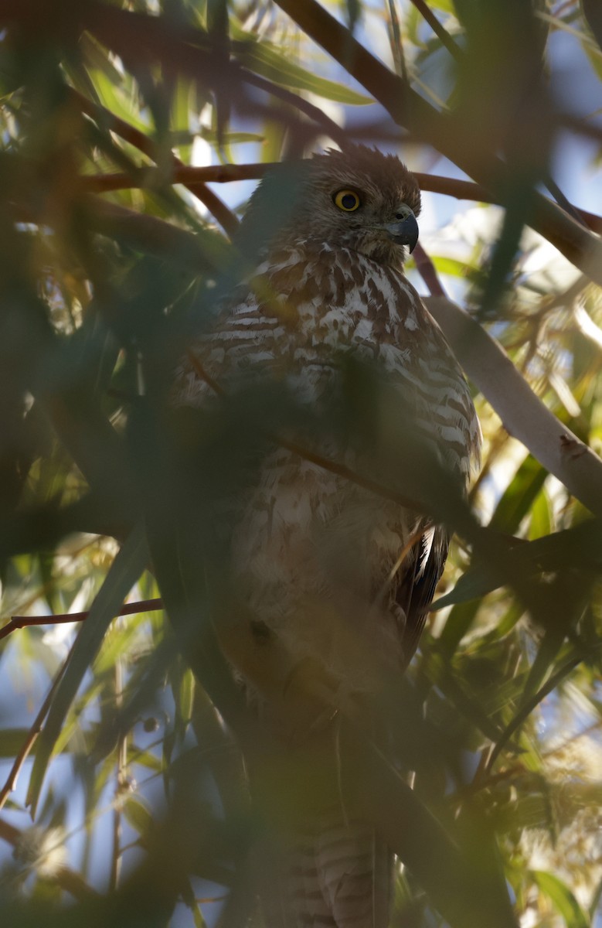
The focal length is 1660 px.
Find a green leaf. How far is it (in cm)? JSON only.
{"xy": [87, 650], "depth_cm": 49.0}
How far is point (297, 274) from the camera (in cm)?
70.0
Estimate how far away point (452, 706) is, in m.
0.476
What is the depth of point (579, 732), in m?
0.590
